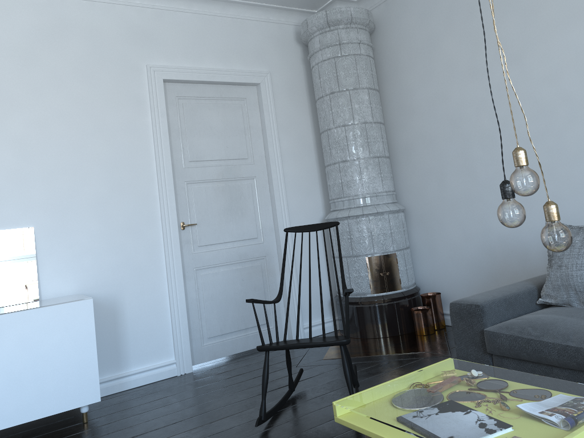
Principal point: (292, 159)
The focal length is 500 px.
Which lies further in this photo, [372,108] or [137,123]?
[372,108]

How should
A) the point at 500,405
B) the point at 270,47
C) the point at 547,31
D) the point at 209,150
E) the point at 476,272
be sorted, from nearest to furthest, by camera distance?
the point at 547,31 < the point at 476,272 < the point at 209,150 < the point at 270,47 < the point at 500,405

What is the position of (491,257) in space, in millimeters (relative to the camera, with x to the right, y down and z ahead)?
(1547, 763, 3897)

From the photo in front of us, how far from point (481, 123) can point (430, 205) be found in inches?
34.2

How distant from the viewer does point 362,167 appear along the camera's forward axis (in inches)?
173

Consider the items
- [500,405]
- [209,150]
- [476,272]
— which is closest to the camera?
[476,272]

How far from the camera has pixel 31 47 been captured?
3.72 meters

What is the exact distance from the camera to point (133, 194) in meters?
3.91

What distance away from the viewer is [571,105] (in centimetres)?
333

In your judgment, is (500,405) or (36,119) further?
(500,405)

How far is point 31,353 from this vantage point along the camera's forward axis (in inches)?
114

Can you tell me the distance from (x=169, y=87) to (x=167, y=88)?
0.01m

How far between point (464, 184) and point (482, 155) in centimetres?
29

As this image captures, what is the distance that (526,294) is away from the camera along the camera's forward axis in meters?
2.83

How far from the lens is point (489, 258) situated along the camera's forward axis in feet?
12.8

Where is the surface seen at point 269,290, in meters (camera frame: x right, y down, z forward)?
(-0.20, 1.16, 4.44)

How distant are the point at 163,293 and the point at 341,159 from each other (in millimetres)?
1855

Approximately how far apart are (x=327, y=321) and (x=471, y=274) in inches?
54.0

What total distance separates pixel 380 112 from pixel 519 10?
145 centimetres

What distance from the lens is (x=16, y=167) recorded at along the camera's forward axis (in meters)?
3.52

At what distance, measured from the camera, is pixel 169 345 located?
3.85 metres

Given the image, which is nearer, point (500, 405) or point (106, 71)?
point (106, 71)

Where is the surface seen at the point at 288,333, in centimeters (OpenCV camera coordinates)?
(-3, 155, 445)
